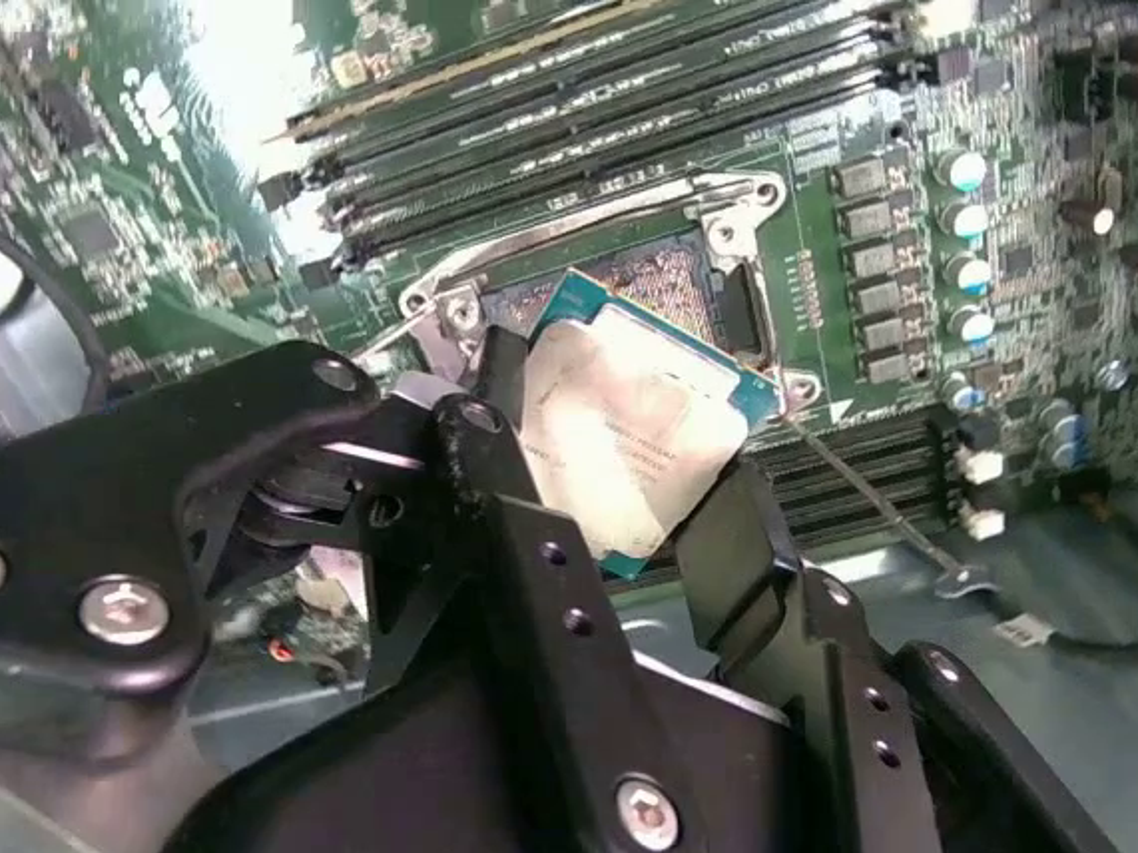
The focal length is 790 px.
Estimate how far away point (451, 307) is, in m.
0.207
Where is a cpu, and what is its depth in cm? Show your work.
Pixel: (626, 427)
Edges: (524, 372), (709, 487)
Size in the image = sqrt((709 - 524)^2 + (487 - 372)^2) = 218 px
Actual size ≈ 4.3 cm
Distance from the camera = focal length * actual size / size in the image = 790 * 4.3 / 218 = 15.6 cm
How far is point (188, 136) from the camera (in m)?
0.192
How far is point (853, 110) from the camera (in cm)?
18.5
